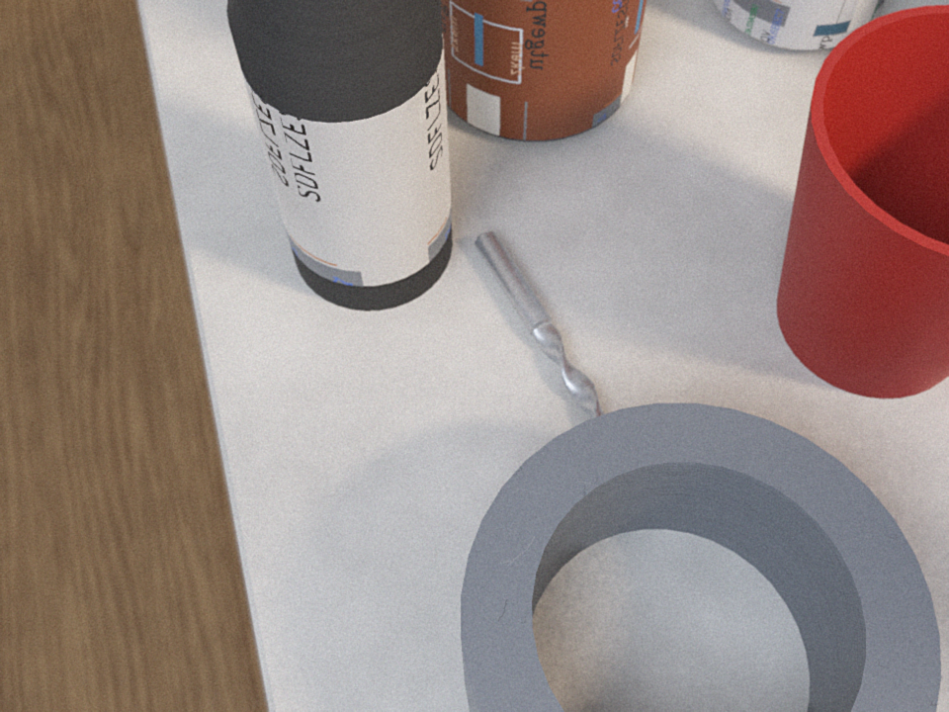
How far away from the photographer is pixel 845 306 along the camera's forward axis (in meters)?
0.283

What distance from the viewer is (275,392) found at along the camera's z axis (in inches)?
12.79

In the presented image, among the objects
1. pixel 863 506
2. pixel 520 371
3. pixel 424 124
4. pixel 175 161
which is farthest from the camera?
pixel 175 161

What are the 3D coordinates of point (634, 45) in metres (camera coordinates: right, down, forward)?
(0.054, -0.104, 0.354)

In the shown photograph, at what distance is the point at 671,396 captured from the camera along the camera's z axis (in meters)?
0.323

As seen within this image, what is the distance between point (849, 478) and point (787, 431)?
0.060ft

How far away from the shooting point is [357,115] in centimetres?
26.0

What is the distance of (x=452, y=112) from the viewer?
1.246 feet

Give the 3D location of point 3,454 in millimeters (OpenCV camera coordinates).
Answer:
(-550, 115, 1230)

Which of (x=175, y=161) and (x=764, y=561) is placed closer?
(x=764, y=561)

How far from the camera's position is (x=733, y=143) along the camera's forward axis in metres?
0.371

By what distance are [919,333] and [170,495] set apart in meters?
1.050

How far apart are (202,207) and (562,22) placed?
0.136 meters

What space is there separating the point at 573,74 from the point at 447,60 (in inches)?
1.74

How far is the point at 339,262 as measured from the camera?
0.316m

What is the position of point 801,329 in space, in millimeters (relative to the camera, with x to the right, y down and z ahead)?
(97, -8, 314)

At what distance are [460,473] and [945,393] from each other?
0.151m

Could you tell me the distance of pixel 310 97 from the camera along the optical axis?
0.254m

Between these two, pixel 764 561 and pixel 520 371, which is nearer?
pixel 764 561

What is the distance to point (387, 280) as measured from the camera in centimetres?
32.5

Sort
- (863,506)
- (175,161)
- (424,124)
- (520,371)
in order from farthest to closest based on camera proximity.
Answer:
(175,161) → (520,371) → (424,124) → (863,506)

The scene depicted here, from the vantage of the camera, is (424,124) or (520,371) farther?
(520,371)

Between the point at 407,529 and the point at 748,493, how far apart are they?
97mm
